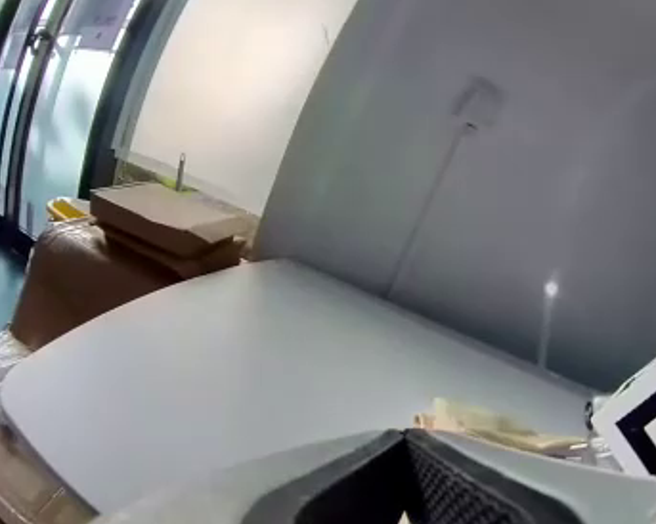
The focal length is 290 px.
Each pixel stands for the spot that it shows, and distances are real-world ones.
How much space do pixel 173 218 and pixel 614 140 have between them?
102.6cm

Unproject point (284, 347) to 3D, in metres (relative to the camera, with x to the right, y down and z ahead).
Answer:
(-0.060, 0.109, 0.374)

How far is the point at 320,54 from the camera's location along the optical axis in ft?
2.841

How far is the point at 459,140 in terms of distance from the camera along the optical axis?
1.956 feet

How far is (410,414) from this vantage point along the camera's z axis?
1.018 ft

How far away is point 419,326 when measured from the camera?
0.580 m

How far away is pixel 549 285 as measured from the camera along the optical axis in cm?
60.1

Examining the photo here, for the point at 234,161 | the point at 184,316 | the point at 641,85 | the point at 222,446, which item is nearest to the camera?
the point at 222,446

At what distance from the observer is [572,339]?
23.85 inches

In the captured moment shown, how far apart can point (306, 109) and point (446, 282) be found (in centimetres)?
52.0

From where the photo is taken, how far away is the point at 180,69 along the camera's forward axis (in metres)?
1.010

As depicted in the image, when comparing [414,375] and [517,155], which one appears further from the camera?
[517,155]

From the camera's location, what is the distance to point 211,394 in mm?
260

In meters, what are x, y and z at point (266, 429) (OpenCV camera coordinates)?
(-0.061, 0.148, 0.241)

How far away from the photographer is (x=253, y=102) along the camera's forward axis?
956 mm

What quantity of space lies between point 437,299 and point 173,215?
23.75 inches

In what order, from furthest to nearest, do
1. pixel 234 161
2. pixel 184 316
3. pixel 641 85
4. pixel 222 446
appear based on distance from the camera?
pixel 234 161 → pixel 641 85 → pixel 184 316 → pixel 222 446

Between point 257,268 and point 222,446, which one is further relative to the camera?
point 257,268

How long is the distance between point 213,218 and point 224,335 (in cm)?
32.6

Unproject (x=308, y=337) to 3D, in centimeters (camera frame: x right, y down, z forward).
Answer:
(-3.0, 10.8, 41.5)

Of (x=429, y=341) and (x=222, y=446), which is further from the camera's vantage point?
(x=429, y=341)

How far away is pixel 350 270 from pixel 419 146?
1.093ft

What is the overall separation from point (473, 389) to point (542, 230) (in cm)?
45.8
